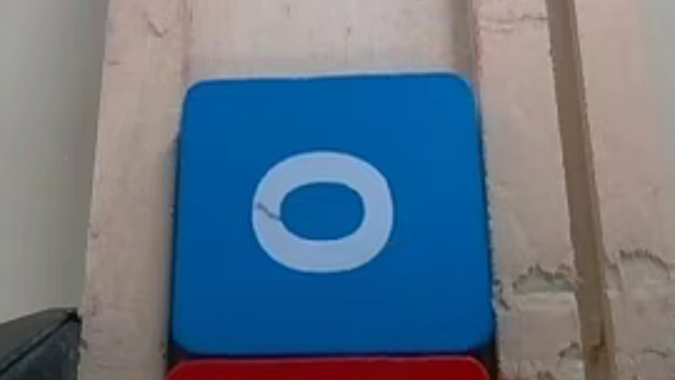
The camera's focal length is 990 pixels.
### How wide must the gripper open to fit around the blue block? (in centimeters)
3.2 centimeters

### i need the depth for the blue block
(in centimeters)
10.3 centimeters

